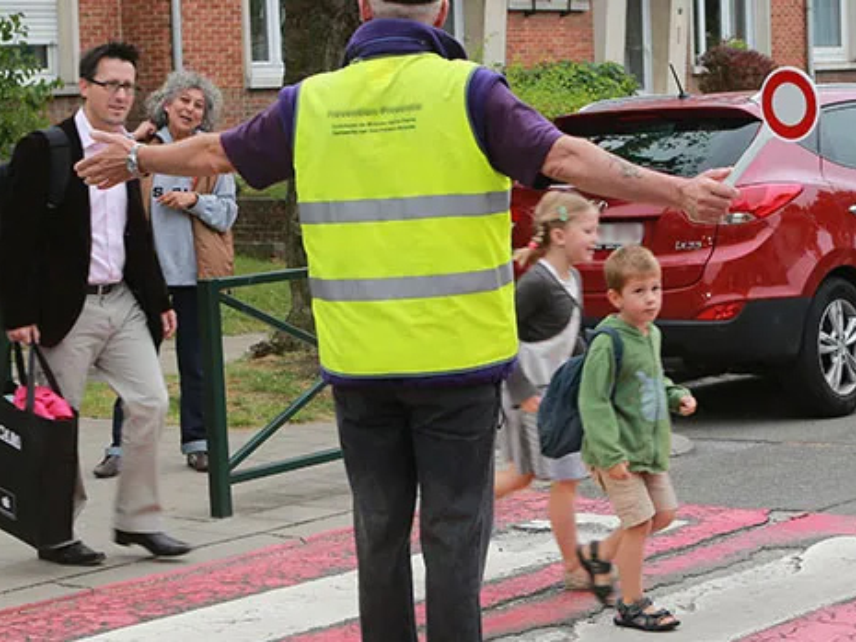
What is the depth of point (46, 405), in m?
7.516
